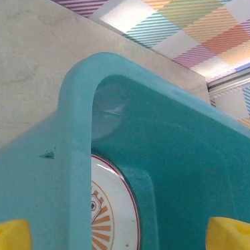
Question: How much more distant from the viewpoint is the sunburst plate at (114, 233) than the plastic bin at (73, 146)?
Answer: Around 7.5 inches

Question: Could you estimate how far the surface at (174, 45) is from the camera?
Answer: Around 23.3 inches

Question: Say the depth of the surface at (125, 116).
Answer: Around 9.2 inches

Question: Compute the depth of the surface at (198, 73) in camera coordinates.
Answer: Around 30.0 inches

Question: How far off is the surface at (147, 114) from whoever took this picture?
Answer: Around 9.2 inches

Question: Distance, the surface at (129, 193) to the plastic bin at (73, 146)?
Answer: Around 9.0 inches

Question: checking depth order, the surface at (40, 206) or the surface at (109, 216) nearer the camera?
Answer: The surface at (40, 206)

